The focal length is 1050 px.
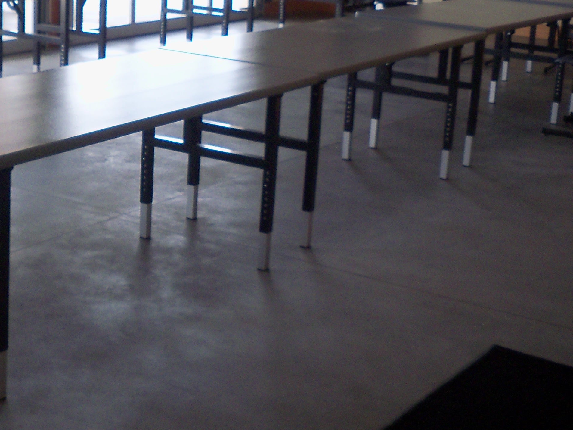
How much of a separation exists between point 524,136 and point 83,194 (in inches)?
109

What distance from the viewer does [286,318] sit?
11.3ft

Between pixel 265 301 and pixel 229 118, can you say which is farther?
pixel 229 118

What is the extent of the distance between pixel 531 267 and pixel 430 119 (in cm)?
256

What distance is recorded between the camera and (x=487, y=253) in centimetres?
417

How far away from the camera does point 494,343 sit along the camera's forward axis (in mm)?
3366

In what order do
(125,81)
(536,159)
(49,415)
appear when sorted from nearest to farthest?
(49,415) < (125,81) < (536,159)

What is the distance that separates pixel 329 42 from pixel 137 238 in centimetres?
119

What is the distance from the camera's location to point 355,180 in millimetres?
5036

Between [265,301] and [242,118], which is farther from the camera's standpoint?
[242,118]

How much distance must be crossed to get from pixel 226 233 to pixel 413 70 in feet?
14.6

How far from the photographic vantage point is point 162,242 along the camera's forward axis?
4.04 m

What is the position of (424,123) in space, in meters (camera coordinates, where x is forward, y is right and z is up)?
(6.40, 0.83, 0.56)

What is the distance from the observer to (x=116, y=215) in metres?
4.32

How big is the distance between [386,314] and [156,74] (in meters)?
1.12

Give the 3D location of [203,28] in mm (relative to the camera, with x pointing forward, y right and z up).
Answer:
(9879, -786, 1779)

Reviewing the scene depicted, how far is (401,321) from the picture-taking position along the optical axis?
3.47m

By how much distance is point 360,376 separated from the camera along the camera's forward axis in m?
3.08

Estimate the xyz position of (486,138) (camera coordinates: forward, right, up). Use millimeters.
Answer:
(6047, 1125, 434)

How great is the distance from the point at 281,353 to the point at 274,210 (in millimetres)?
1278

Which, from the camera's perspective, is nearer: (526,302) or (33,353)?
(33,353)

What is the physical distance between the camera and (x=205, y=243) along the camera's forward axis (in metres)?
4.06

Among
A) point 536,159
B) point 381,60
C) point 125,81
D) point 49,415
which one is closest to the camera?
point 49,415
